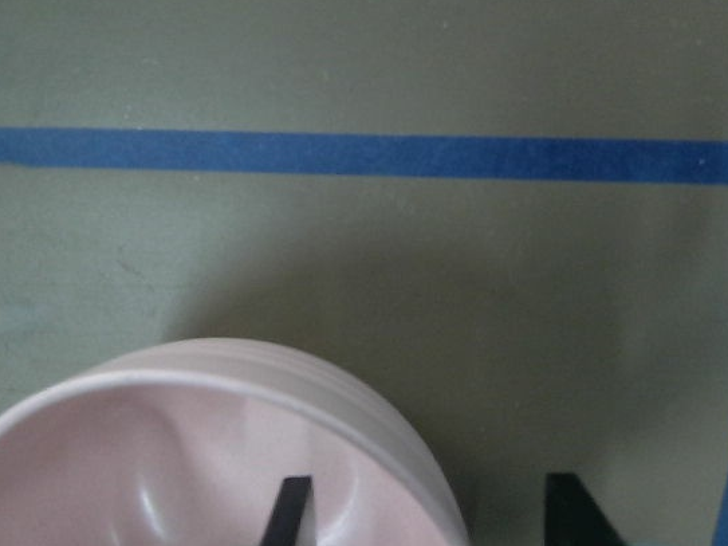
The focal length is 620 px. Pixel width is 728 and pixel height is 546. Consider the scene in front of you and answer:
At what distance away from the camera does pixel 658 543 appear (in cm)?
17.1

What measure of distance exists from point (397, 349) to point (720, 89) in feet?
0.31

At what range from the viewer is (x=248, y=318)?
0.17 m

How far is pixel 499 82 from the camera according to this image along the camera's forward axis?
0.14 meters

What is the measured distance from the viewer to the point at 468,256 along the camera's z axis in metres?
0.15

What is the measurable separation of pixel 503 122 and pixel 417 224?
31mm

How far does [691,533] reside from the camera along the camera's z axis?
0.17 metres

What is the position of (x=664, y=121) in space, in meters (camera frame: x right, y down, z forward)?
(0.066, -0.033, 0.136)

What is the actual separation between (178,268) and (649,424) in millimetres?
129

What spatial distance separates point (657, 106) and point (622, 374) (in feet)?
0.22

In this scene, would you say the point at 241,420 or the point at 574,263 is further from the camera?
the point at 241,420

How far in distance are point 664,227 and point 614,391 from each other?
4.4 centimetres

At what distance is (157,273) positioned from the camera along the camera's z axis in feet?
0.54

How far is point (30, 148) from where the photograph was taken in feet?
0.52

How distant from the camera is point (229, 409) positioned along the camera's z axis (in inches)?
6.77

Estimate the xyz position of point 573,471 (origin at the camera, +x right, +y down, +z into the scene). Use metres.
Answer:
(0.057, 0.054, 0.167)

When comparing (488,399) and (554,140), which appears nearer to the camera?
(554,140)

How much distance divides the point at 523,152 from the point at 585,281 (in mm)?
35

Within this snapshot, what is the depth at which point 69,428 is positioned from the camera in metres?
0.15

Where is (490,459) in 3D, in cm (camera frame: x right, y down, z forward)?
(3.5, 5.1, 16.9)

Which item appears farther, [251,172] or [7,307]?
[7,307]
